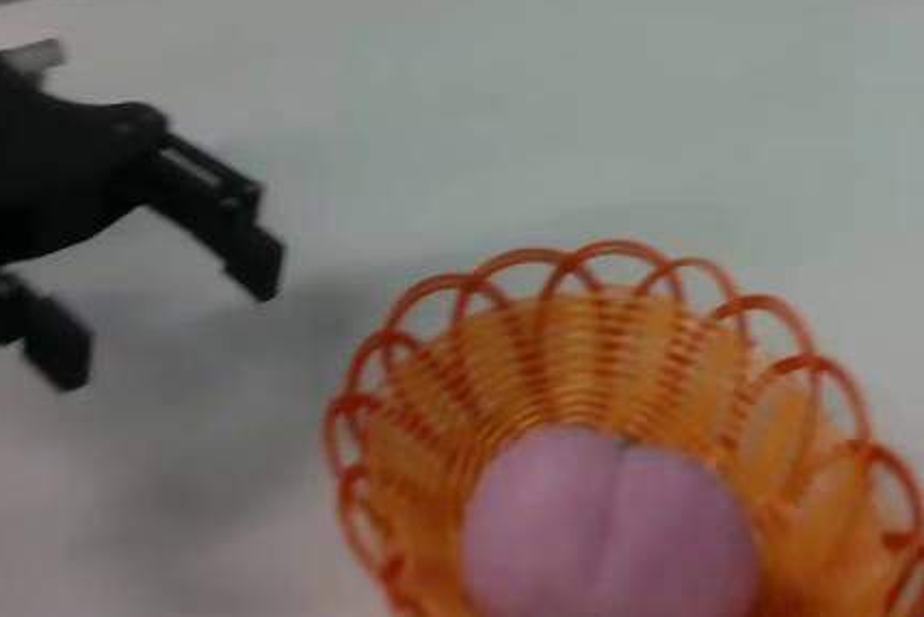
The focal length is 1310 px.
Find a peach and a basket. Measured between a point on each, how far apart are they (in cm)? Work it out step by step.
Peach: at (611, 550), depth ≈ 26.2 cm
Basket: at (537, 356), depth ≈ 36.7 cm
Difference across the image ≈ 2.8 cm
Depth difference = 36.7 - 26.2 = 10.5 cm
Straight-line distance = √(difference across the image² + depth difference²) = √(2.8² + 10.5²) = 10.9 cm
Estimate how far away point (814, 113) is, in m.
0.515
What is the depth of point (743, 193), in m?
0.469
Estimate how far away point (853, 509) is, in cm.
29.0
